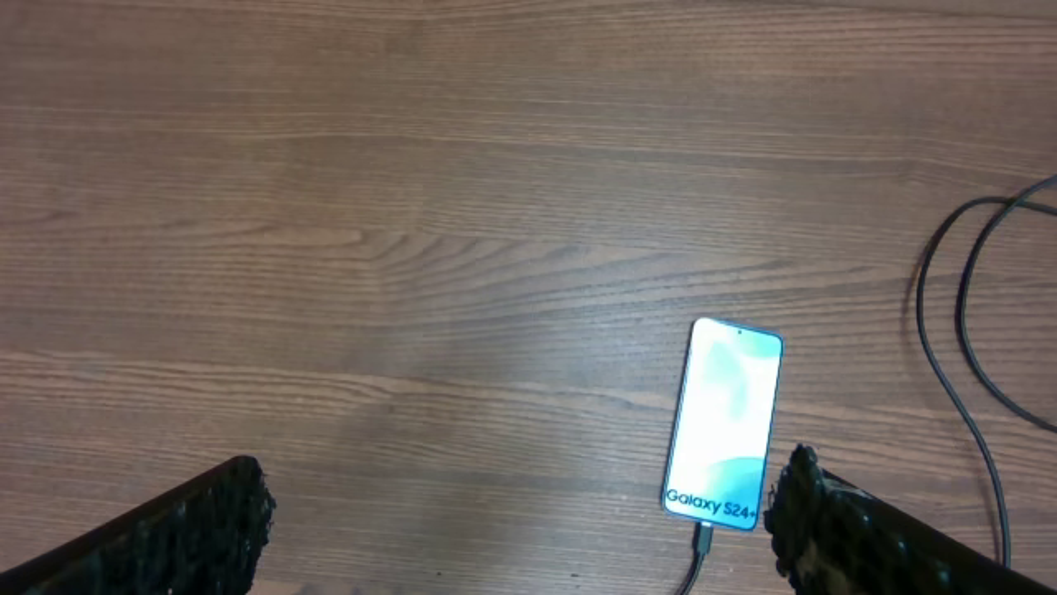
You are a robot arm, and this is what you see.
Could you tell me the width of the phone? 7.5 cm
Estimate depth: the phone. 42.9 cm
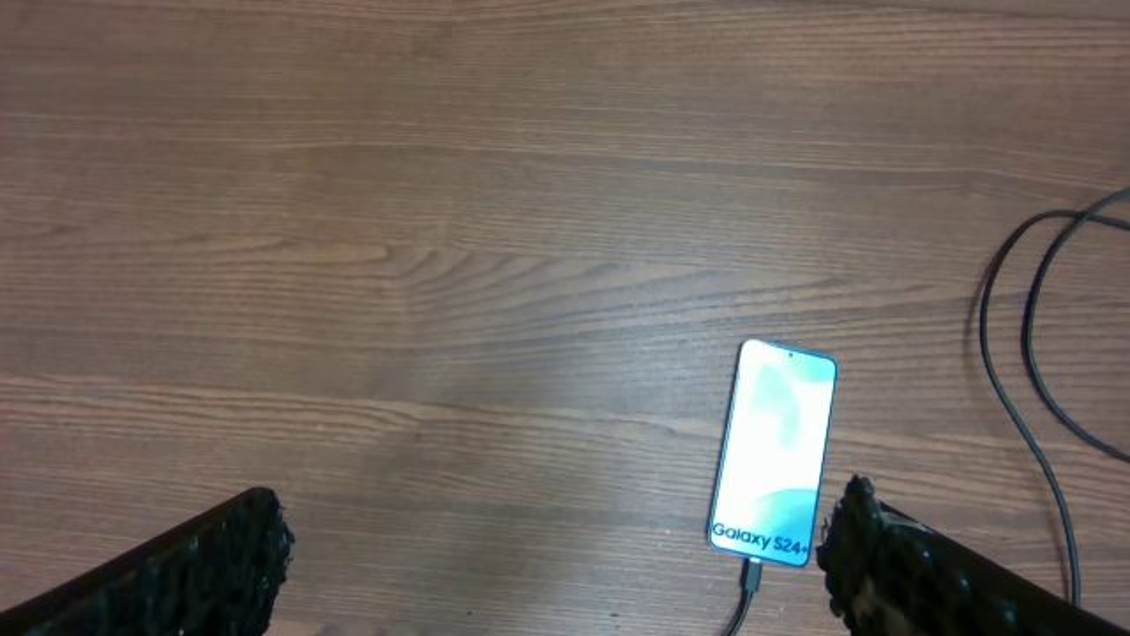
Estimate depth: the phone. 42.9 cm
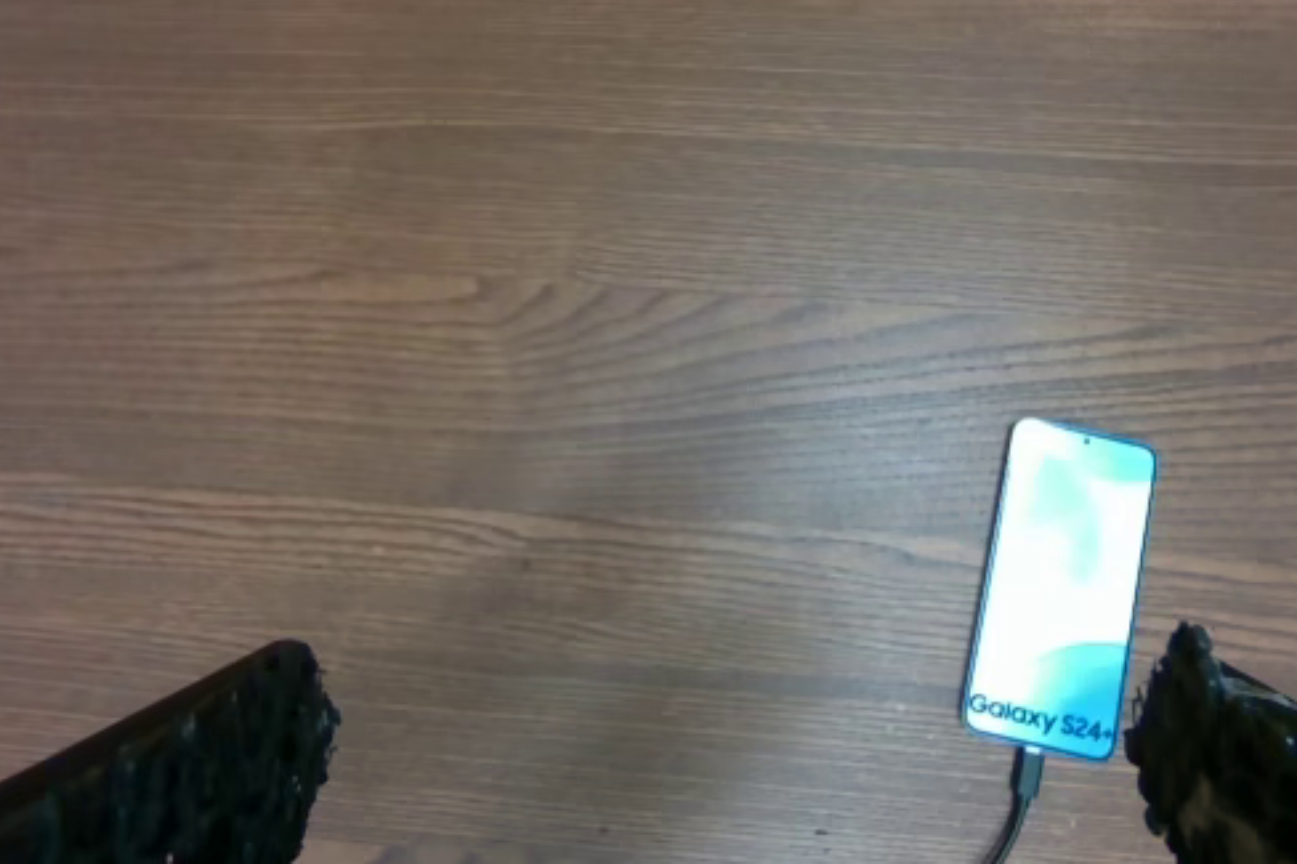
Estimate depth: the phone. 42.9 cm
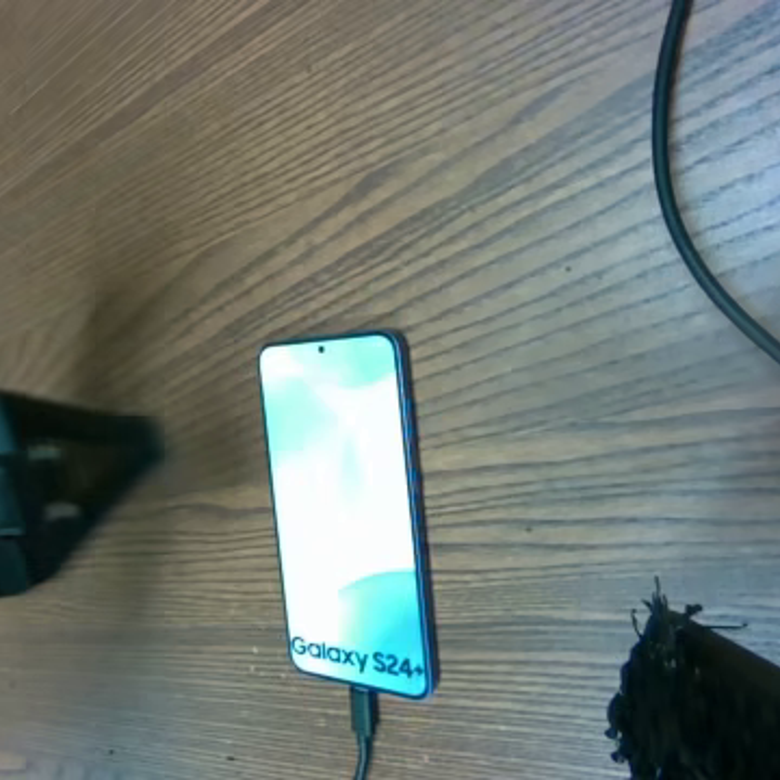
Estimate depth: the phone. 30.9 cm
